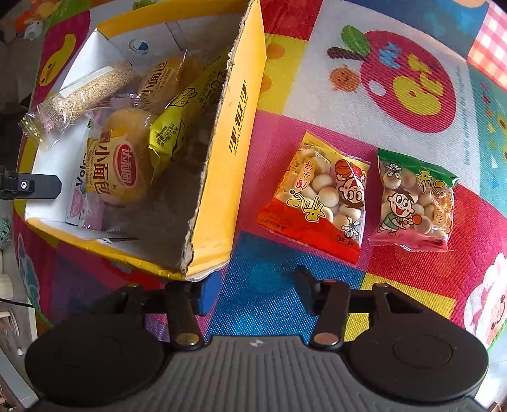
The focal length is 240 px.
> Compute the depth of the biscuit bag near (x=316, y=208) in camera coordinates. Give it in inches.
Around 5.9 inches
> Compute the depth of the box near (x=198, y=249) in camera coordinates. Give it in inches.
Around 3.8 inches
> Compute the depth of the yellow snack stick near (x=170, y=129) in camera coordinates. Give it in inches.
Around 4.8 inches
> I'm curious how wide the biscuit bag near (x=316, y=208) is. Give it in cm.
Around 6.3 centimeters
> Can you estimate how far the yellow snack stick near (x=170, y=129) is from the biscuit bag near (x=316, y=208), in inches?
Around 4.0 inches
